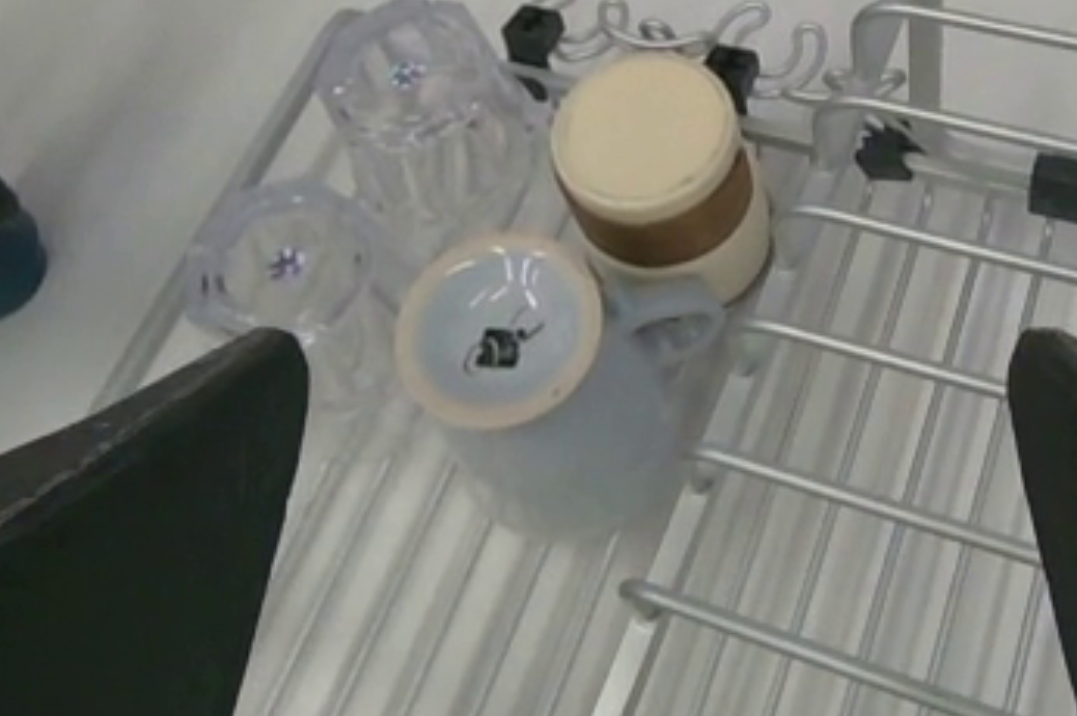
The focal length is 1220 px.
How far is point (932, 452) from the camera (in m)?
0.471
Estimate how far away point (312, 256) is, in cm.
41.0
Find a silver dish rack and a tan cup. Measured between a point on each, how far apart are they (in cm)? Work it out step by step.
Silver dish rack: pixel (785, 701), depth ~ 43.3 cm
Tan cup: pixel (655, 166), depth ~ 40.8 cm
Gap in the image plane ~ 19.6 cm
Depth gap = 43.3 - 40.8 = 2.5 cm
Distance = sqrt(gap in the image plane**2 + depth gap**2) = sqrt(19.6**2 + 2.5**2) = 19.8 cm
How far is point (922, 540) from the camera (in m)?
0.454
